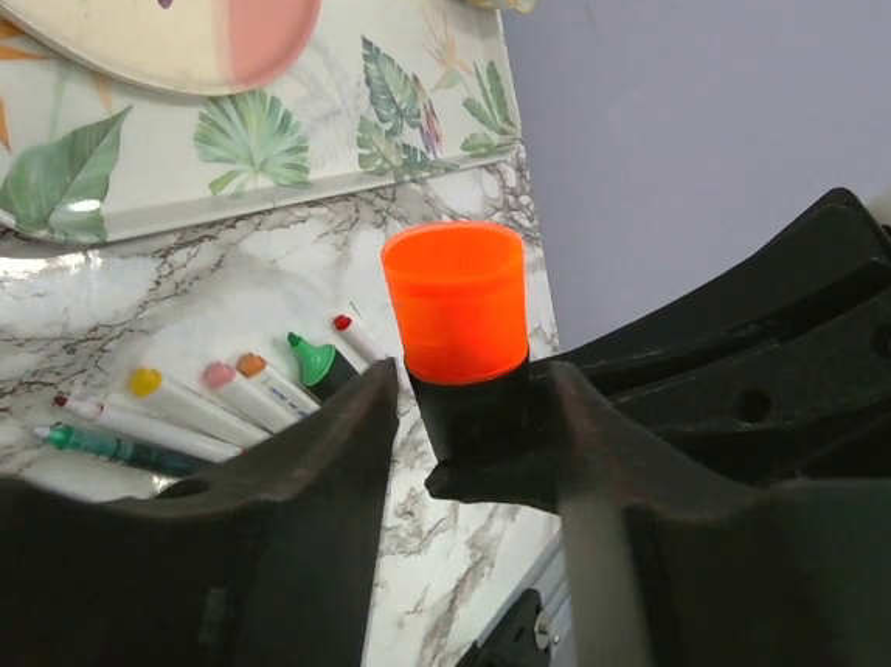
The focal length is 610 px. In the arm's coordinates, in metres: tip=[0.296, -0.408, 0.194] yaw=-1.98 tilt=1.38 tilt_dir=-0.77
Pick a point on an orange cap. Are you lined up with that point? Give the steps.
Orange cap: pixel (454, 272)
Where the gripper would land if lowered straight down: (91, 413)
Gap right in the image ≈ -0.033 m, ignoring height (the point only appears right of the landing spot because of the viewpoint)
Gap up in the image ≈ 0.014 m
Image right, in the arm's axes = (cos(yaw), sin(yaw)) = (cos(-1.98), sin(-1.98)) = (-0.398, -0.917)
Image up, in the arm's axes = (-sin(yaw), cos(yaw)) = (0.917, -0.398)
Move = gap right × image right + gap up × image up = -0.033 × (-0.398, -0.917) + 0.014 × (0.917, -0.398) = (0.026, 0.025) m
Goal = tip + move = (0.296, -0.408) + (0.026, 0.025) = (0.322, -0.383) m
Distance to move = √(0.026² + 0.025²) = 0.036 m
Lined up (within 0.02 m)? 0.036 ≥ 0.02, so no
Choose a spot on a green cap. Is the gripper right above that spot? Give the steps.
Green cap: pixel (315, 360)
Where the gripper would land if lowered straight down: (91, 413)
Gap right in the image ≈ 0.104 m
Gap up in the image ≈ 0.036 m
Image right, in the arm's axes = (cos(yaw), sin(yaw)) = (cos(-1.98), sin(-1.98)) = (-0.398, -0.917)
Image up, in the arm's axes = (-sin(yaw), cos(yaw)) = (0.917, -0.398)
Move = gap right × image right + gap up × image up = 0.104 × (-0.398, -0.917) + 0.036 × (0.917, -0.398) = (-0.008, -0.110) m
Goal = tip + move = (0.296, -0.408) + (-0.008, -0.110) = (0.288, -0.518) m
Distance to move = √((-0.008)² + (-0.110)²) = 0.110 m
Lined up (within 0.02 m)? 0.110 ≥ 0.02, so no
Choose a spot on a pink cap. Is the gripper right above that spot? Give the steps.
Pink cap: pixel (219, 376)
Where the gripper would land if lowered straight down: (91, 413)
Gap right in the image ≈ 0.053 m
Gap up in the image ≈ 0.022 m
Image right, in the arm's axes = (cos(yaw), sin(yaw)) = (cos(-1.98), sin(-1.98)) = (-0.398, -0.917)
Image up, in the arm's axes = (-sin(yaw), cos(yaw)) = (0.917, -0.398)
Move = gap right × image right + gap up × image up = 0.053 × (-0.398, -0.917) + 0.022 × (0.917, -0.398) = (-0.001, -0.057) m
Goal = tip + move = (0.296, -0.408) + (-0.001, -0.057) = (0.295, -0.465) m
Distance to move = √((-0.001)² + (-0.057)²) = 0.057 m
Lined up (within 0.02 m)? 0.057 ≥ 0.02, so no
